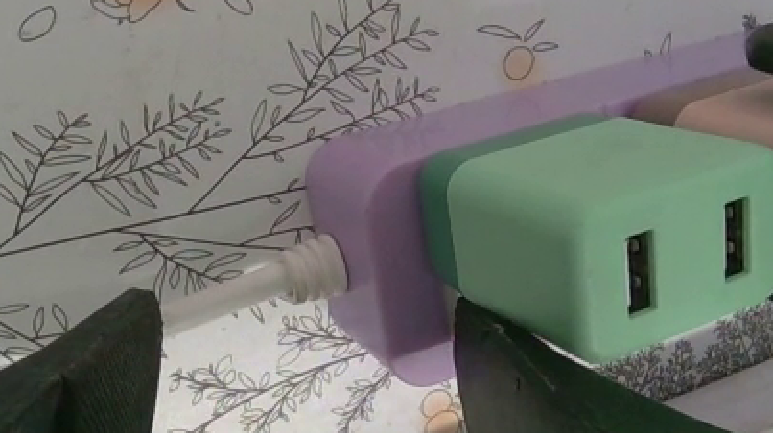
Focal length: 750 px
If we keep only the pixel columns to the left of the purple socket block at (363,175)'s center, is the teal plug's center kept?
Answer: No
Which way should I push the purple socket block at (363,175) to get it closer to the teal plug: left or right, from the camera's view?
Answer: Right
